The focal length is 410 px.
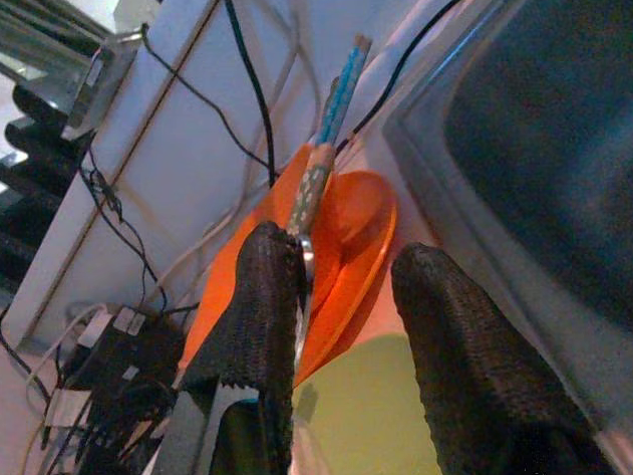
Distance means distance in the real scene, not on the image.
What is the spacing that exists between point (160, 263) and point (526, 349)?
1.789ft

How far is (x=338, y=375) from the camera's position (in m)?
0.21

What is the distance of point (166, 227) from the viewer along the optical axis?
1.685 ft

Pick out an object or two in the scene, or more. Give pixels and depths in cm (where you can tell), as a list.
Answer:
- orange plate [345,269]: 28.7 cm
- blue-handled utensil [330,127]

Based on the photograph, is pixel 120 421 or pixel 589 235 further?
pixel 120 421

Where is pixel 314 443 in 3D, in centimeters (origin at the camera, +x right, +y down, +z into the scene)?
(-0.1, 9.9, 19.2)

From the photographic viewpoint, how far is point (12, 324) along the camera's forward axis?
0.61 m

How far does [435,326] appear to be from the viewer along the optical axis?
0.08 m

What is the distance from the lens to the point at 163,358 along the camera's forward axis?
0.54 metres

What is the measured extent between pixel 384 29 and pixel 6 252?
612 millimetres

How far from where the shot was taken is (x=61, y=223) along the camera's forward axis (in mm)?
511

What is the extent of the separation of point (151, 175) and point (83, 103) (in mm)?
106

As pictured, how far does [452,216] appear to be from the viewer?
0.23m

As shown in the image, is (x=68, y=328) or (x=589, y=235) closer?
(x=589, y=235)

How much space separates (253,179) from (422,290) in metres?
0.39

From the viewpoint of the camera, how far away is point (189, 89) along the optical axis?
418 mm

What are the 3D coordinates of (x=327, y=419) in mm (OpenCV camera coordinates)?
(5, 89, 196)

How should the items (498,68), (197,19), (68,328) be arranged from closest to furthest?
(498,68)
(197,19)
(68,328)
